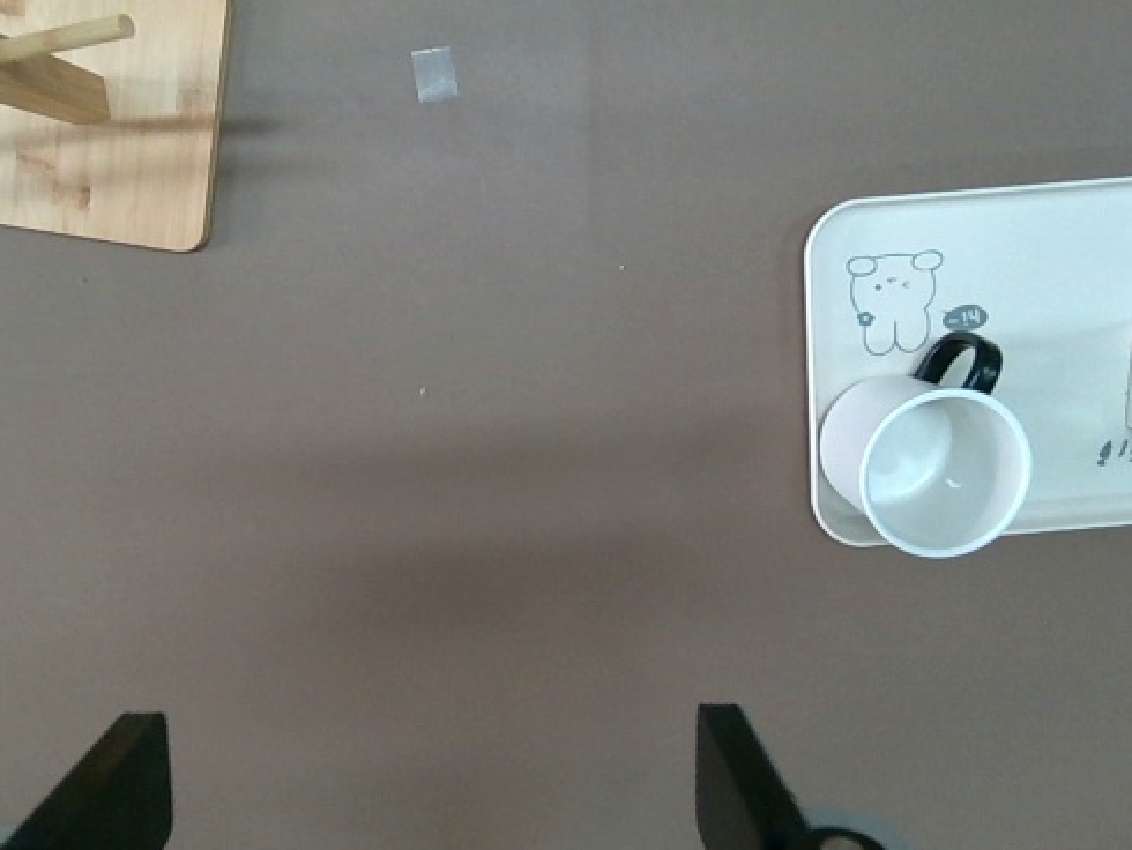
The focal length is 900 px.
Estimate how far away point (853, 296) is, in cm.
55.3
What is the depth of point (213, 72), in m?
0.529
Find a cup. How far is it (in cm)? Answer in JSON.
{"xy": [932, 456], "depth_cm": 57.1}
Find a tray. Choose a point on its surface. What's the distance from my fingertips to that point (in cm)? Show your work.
Where the fingertips would meet: at (438, 729), depth: about 16.4 cm
Tray: at (1049, 271), depth: about 55.1 cm
Ahead = object depth - fingertip depth = 55.1 - 16.4 = 38.7 cm
Right of the fingertips: about 35.4 cm
Down from the fingertips: about -13.7 cm
Total distance = sqrt(ahead^2 + right^2 + down^2) = sqrt(38.7^2 + 35.4^2 + (-13.7)^2) = 54.2 cm
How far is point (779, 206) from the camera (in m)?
0.547
